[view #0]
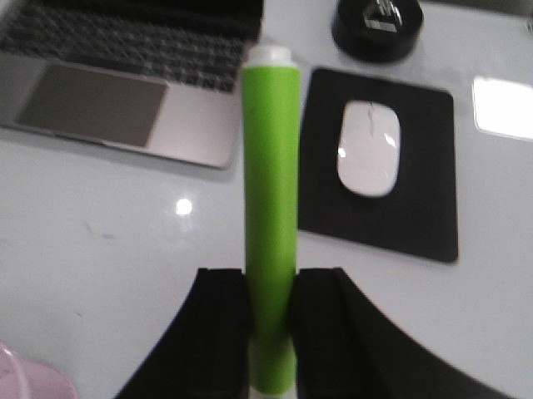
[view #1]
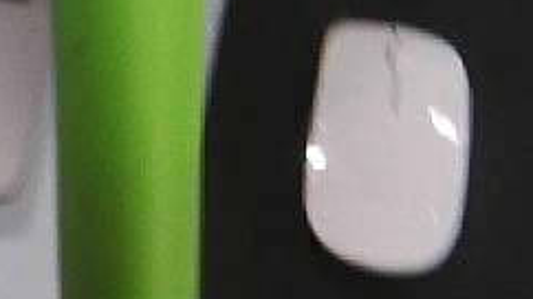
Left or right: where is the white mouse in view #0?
Right.
